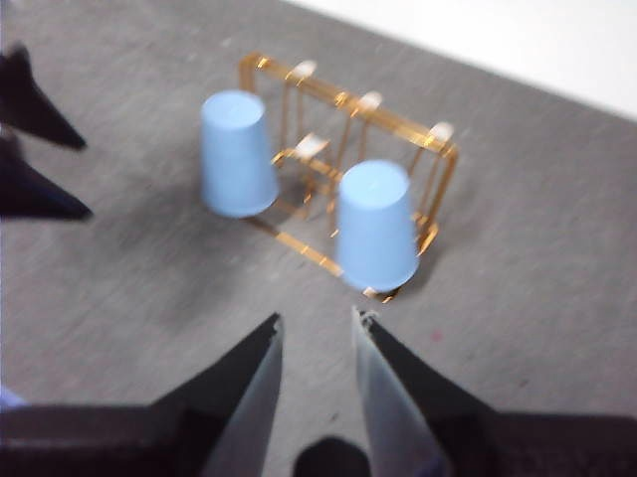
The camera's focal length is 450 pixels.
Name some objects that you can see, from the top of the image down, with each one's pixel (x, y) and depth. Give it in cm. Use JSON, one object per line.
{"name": "gold metal cup rack", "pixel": [322, 170], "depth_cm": 58.0}
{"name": "light blue cup", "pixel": [239, 179], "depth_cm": 42.9}
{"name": "light blue cup", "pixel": [376, 247], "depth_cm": 38.9}

